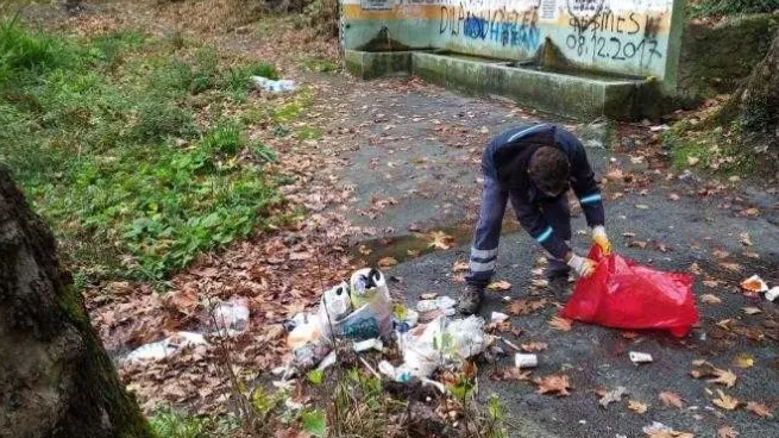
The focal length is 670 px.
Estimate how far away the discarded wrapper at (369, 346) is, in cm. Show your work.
Edge pixels: (352, 346), (383, 344)
True size ≈ 18.8 cm
Apparent size = √((383 - 352)² + (346 - 344)²) = 31 px
Distance from the camera = focal length · true size / apparent size = 670 · 18.8 / 31 = 406.3 cm
